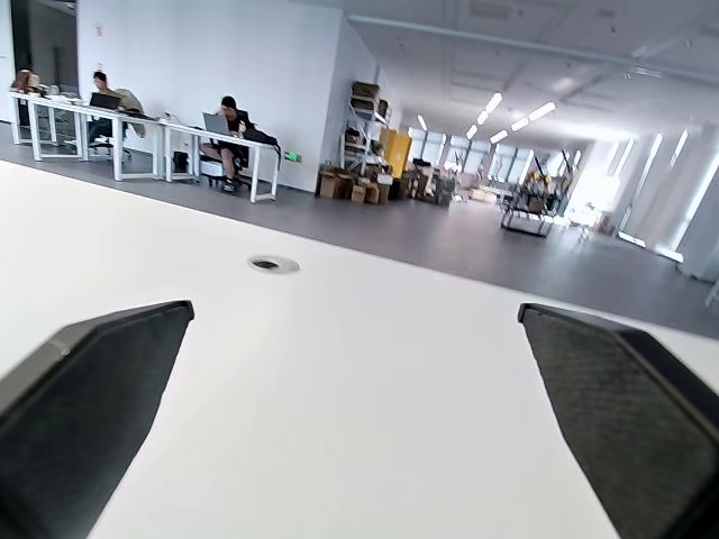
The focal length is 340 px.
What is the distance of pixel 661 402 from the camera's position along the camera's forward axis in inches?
2.10

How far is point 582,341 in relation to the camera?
7.2 cm

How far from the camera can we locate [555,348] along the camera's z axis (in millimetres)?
82

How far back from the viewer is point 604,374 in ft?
0.213

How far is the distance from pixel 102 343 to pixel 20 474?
2.3 centimetres

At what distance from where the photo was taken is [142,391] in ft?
0.252

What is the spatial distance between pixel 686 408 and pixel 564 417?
0.104 ft

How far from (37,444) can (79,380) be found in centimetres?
1.1

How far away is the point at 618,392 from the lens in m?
0.062

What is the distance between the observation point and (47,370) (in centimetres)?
5.2

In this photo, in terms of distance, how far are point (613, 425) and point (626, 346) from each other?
0.049 feet

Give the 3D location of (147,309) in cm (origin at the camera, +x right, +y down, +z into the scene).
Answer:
(-5.0, 0.5, 8.1)

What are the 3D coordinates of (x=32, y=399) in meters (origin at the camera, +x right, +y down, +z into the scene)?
(-0.046, 0.016, 0.048)

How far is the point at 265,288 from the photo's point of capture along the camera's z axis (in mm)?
338

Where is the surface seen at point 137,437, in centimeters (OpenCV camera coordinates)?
(-4.9, 3.3, 7.6)

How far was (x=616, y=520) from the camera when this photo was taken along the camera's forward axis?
0.202ft
